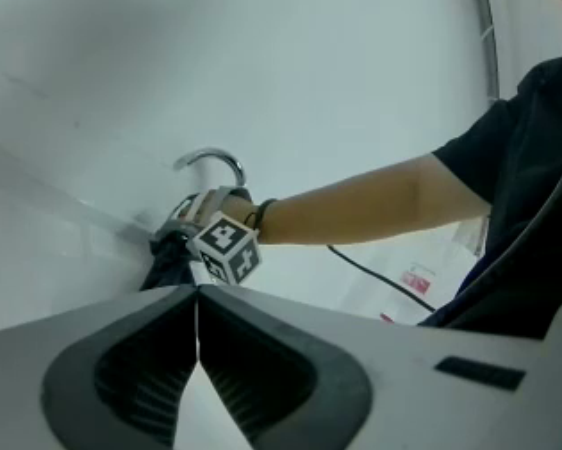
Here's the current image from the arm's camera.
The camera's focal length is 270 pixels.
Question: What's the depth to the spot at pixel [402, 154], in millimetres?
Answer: 1097 mm.

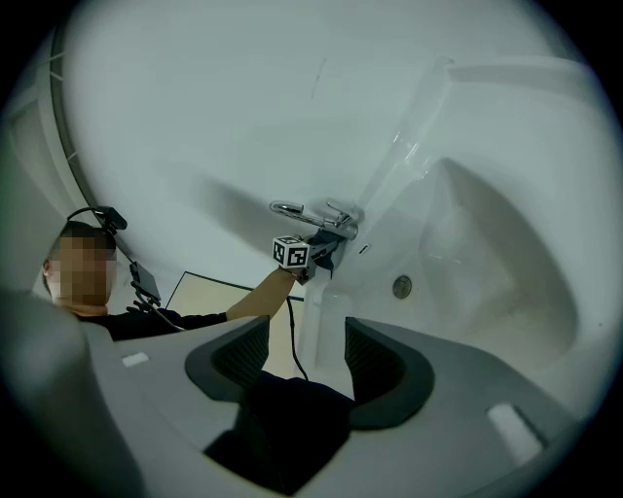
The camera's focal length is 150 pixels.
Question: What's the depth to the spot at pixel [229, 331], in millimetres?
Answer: 62 mm.

